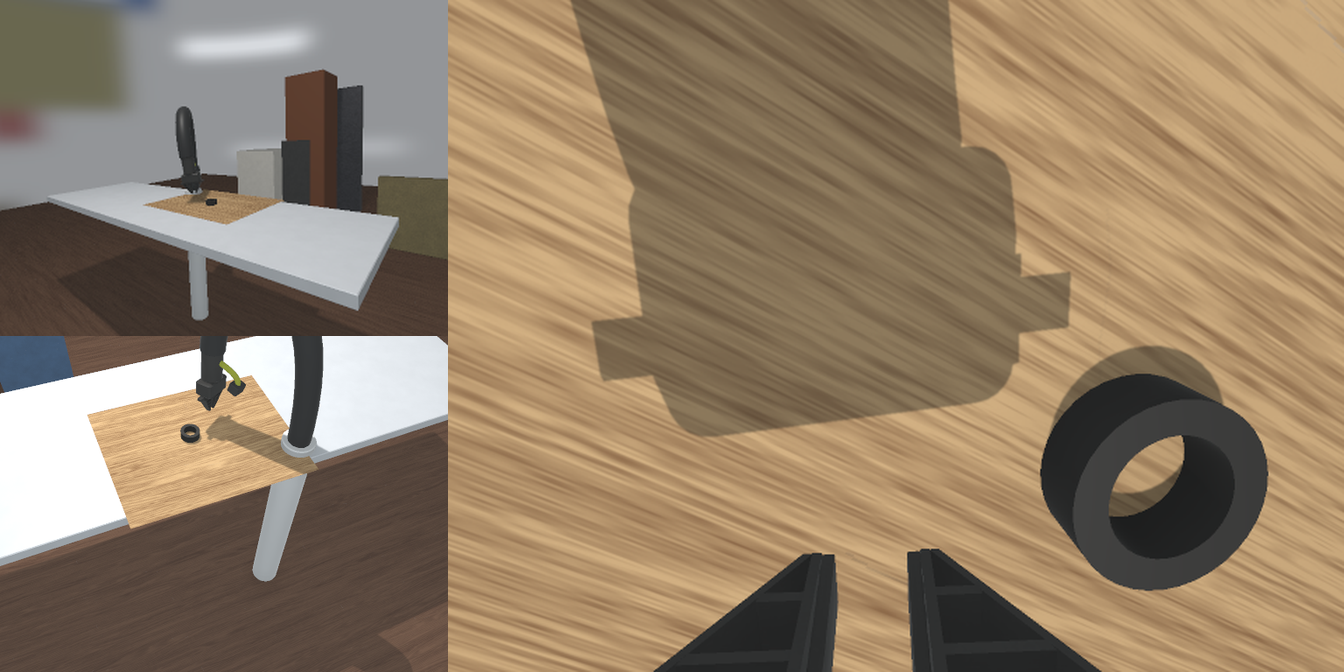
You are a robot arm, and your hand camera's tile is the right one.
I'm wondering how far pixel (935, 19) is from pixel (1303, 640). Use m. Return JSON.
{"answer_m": 0.208}
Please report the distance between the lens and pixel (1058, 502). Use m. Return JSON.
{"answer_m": 0.140}
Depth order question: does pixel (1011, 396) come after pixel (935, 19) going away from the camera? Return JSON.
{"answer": true}
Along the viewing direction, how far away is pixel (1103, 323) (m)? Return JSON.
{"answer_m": 0.143}
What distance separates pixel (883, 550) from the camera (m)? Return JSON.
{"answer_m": 0.149}
